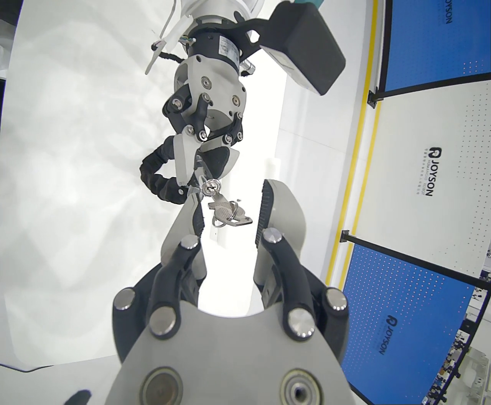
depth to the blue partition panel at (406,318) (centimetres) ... 150.0
